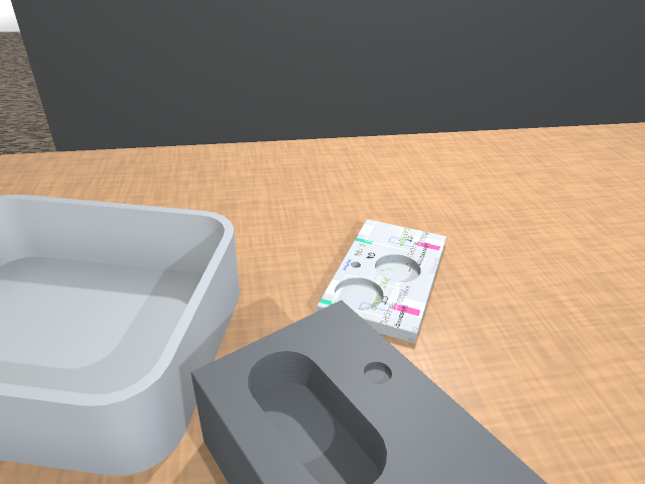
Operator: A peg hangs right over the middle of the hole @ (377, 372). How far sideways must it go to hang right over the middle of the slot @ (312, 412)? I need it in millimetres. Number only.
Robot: 42
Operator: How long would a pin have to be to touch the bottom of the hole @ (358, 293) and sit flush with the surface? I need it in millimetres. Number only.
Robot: 5
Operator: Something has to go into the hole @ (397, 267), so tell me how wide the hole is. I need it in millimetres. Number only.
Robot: 38
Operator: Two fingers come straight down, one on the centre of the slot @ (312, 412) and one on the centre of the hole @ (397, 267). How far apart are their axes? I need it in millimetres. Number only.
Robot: 192
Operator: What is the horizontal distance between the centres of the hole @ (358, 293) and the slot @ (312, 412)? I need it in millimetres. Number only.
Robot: 150
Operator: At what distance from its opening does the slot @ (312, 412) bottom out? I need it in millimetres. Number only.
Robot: 25
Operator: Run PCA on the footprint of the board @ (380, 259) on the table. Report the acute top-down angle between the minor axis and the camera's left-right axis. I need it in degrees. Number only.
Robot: 20
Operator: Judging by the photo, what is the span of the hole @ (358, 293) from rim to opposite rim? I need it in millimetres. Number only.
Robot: 38
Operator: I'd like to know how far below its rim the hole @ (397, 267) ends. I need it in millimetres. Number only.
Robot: 7
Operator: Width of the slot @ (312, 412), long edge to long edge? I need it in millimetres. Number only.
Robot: 38
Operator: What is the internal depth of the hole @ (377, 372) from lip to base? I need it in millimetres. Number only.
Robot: 3
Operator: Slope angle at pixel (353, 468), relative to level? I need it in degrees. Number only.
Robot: 0
